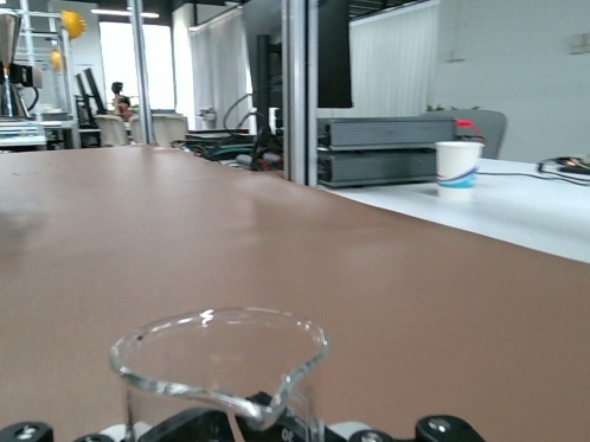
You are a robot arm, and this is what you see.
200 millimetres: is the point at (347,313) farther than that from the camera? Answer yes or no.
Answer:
yes
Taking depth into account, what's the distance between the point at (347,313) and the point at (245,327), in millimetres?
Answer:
112
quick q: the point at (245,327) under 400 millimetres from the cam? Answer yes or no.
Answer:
yes
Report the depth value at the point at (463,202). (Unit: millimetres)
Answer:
716
